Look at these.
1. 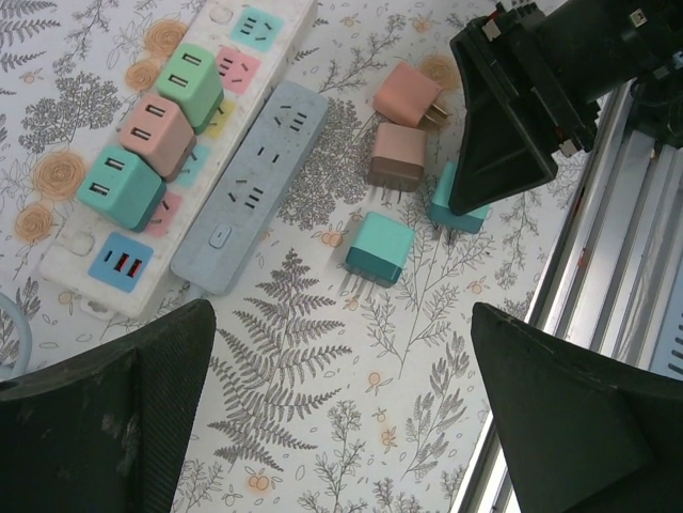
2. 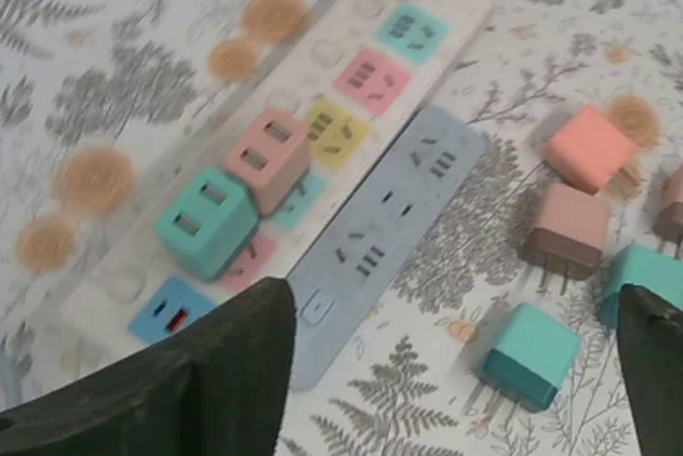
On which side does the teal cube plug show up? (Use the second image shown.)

right

